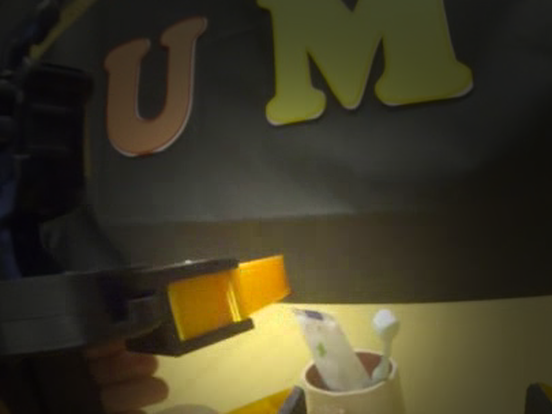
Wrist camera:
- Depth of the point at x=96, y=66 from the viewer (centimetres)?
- 100.9 centimetres
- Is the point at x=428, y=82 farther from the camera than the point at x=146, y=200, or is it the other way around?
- The point at x=146, y=200
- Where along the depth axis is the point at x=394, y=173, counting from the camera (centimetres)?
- 63.6 centimetres
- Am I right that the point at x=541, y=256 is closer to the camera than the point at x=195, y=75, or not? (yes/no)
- Yes
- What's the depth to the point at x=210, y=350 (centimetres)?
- 61.5 centimetres
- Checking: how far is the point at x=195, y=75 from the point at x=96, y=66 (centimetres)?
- 37.7 centimetres
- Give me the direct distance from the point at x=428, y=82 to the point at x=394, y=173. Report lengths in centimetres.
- 16.6 centimetres
